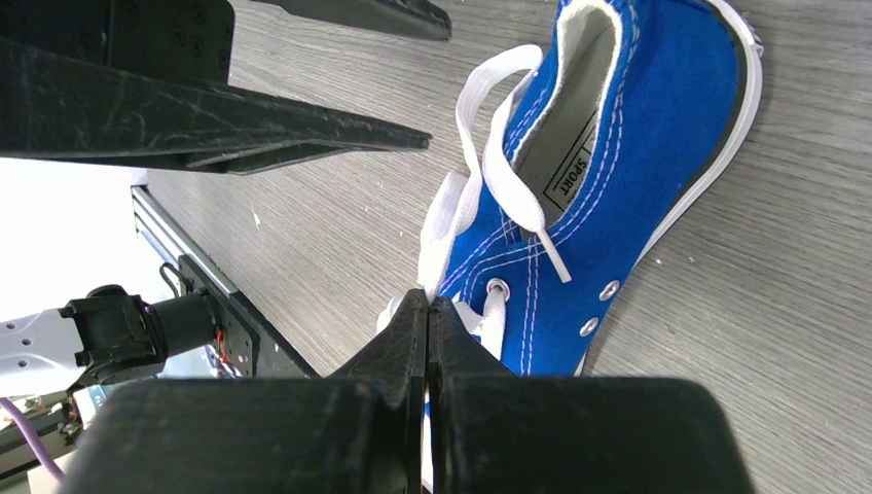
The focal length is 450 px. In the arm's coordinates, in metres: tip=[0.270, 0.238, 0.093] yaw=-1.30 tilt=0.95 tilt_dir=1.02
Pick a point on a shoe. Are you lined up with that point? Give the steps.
Shoe: at (573, 206)
Going straight down, the gripper lands at: (465, 285)
Offset right in the image ≈ 0.042 m
Offset up in the image ≈ 0.034 m
Image right, in the arm's axes = (cos(yaw), sin(yaw)) = (cos(-1.30), sin(-1.30)) = (0.267, -0.964)
Image up, in the arm's axes = (-sin(yaw), cos(yaw)) = (0.964, 0.267)
Move = offset right × image right + offset up × image up = 0.042 × (0.267, -0.964) + 0.034 × (0.964, 0.267) = (0.044, -0.031) m
New position = tip + move = (0.270, 0.238) + (0.044, -0.031) = (0.314, 0.207) m
Distance to move = √(0.044² + (-0.031)²) = 0.054 m
Lined up (within 0.02 m)? 0.054 ≥ 0.02, so no
